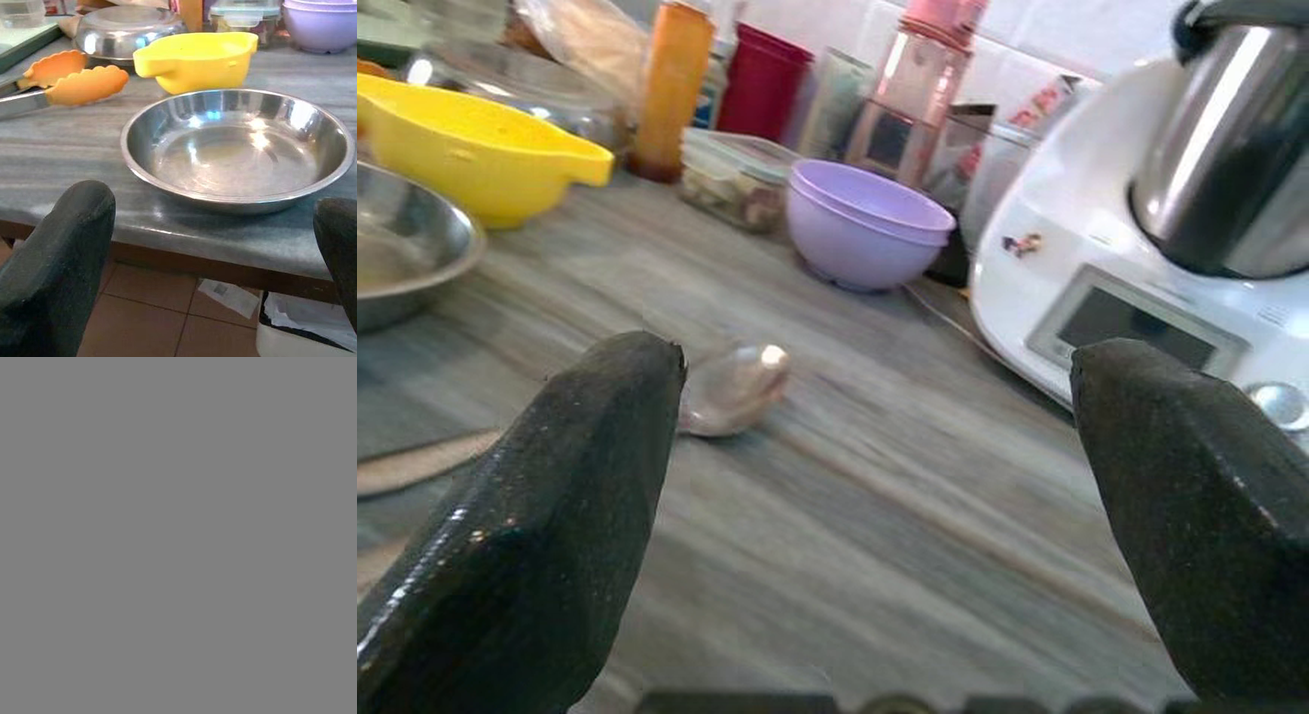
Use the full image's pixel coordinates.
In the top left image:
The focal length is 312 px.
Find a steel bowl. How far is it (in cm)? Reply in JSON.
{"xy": [236, 148], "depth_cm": 25.3}
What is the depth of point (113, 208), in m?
0.096
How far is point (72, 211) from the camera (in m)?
0.076
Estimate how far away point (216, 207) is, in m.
0.177
